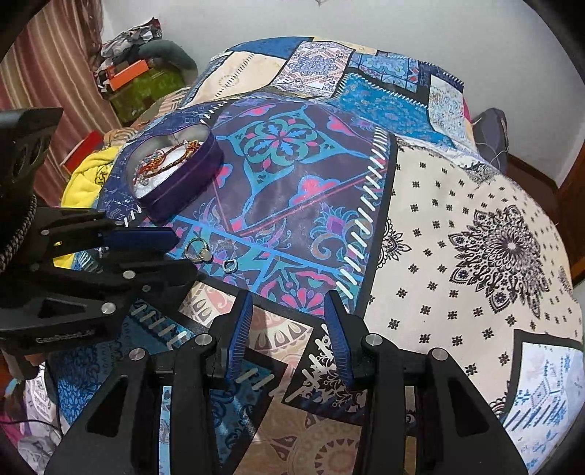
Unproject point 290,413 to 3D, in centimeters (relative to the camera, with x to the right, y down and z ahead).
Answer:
(0.3, 9.5, 9.9)

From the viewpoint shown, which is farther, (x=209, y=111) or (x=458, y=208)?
(x=209, y=111)

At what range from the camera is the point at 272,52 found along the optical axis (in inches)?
19.09

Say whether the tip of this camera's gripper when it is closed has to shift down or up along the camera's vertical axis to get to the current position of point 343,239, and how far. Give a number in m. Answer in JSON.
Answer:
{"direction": "up", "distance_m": 0.038}

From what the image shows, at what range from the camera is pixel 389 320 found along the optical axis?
0.122m

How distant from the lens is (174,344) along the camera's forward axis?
0.122 m

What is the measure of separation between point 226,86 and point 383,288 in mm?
571

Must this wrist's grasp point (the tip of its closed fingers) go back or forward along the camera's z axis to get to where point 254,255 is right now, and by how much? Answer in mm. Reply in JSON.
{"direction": "forward", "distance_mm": 29}

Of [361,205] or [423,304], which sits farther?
[361,205]

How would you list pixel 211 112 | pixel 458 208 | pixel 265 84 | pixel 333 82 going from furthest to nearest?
1. pixel 265 84
2. pixel 333 82
3. pixel 211 112
4. pixel 458 208

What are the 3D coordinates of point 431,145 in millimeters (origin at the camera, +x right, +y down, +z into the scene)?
(199, -130, 239)

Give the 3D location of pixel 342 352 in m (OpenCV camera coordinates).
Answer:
(0.022, 0.043, 0.079)

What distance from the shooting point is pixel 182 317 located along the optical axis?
13.3 centimetres

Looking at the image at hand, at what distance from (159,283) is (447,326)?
0.167m

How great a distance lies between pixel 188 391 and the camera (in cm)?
5.3

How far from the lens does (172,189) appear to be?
16.6cm

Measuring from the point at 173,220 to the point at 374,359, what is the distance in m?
0.180

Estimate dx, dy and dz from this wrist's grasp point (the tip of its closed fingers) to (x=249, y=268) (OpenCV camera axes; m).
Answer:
(-0.025, -0.018, 0.024)

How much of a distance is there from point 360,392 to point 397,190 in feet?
0.489

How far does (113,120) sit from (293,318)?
200.4cm

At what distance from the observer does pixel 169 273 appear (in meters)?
0.126

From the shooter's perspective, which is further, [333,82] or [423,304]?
[333,82]

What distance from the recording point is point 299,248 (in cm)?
15.8

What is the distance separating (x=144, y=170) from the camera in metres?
0.185

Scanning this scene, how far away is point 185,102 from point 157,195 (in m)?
0.445

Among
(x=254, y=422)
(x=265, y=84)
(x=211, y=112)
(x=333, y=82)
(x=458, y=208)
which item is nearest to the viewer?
(x=254, y=422)

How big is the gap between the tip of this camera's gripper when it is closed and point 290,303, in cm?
0.8
